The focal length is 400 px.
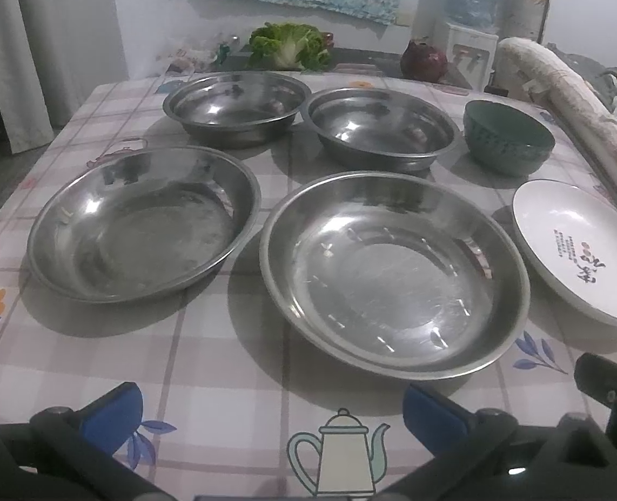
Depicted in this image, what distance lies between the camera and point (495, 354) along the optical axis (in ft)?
0.730

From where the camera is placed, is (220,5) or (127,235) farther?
(220,5)

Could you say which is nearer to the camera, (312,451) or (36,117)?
(312,451)

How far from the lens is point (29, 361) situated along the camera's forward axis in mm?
228

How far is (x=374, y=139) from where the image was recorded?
17.52 inches

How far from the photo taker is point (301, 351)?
255 mm

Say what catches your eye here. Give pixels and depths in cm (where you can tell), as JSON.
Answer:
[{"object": "green bowl", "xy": [509, 137]}, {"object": "checked tablecloth", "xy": [214, 356], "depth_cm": 24.8}]

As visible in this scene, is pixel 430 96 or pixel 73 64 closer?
pixel 430 96

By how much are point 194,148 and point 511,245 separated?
287 mm

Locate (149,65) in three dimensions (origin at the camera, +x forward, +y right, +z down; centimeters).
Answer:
(179.5, -78.1, -97.1)

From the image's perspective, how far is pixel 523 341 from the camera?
10.56 inches

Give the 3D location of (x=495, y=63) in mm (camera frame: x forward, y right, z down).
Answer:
(1841, 1019, -1019)

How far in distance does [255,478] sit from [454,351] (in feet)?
0.510

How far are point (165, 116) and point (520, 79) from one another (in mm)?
808

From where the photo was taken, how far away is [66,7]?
1.254m

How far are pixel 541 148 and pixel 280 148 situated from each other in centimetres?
29.1

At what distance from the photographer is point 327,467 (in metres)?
0.200

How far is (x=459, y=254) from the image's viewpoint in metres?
0.320
